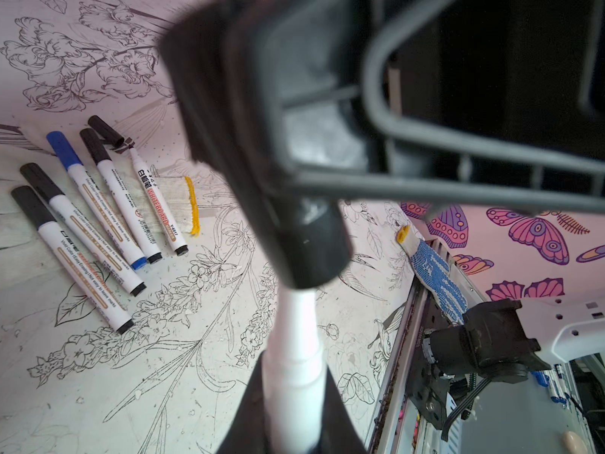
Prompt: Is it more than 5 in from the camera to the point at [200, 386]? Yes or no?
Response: yes

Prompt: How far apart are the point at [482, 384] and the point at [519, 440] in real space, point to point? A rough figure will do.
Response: approx. 10 in

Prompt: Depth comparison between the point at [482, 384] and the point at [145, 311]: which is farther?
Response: the point at [482, 384]

